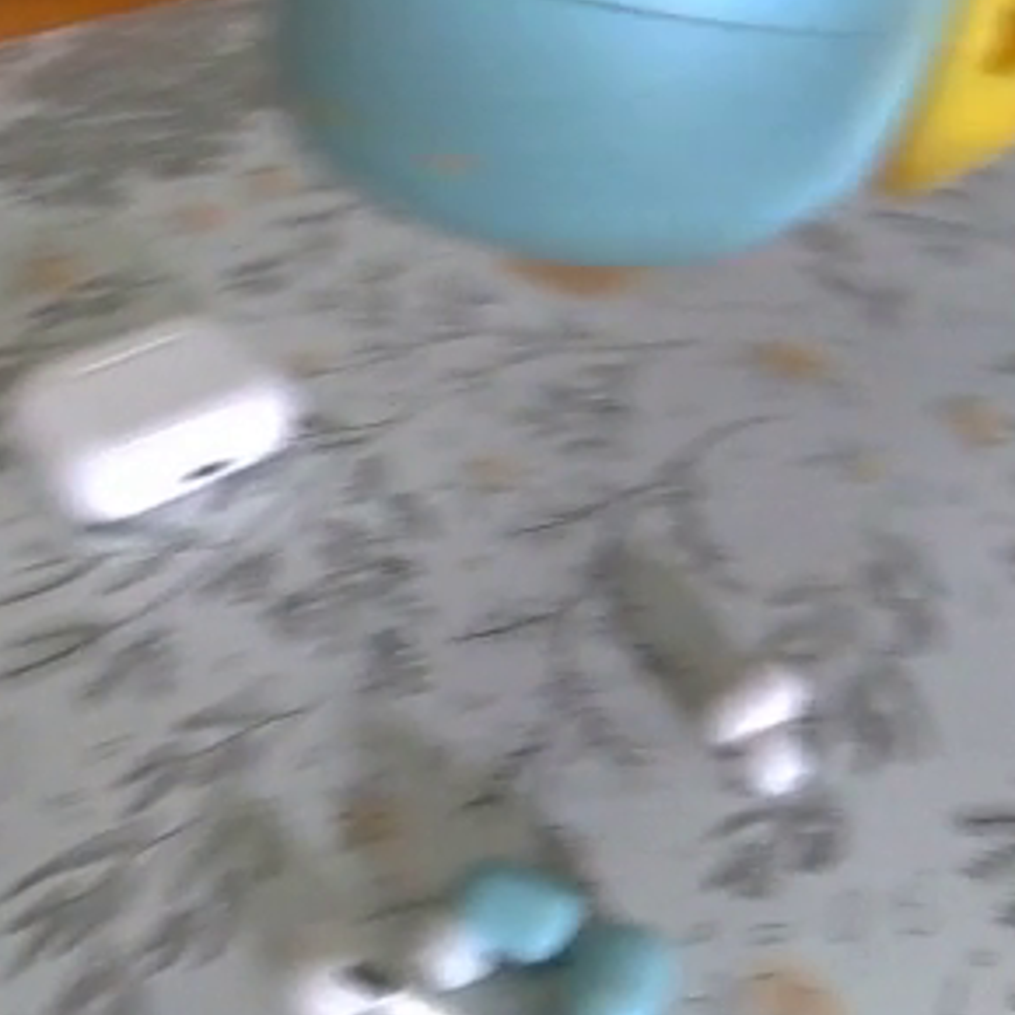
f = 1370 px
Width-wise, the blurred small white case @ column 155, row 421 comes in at 5 centimeters.
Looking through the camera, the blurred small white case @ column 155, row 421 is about 29 centimeters away.
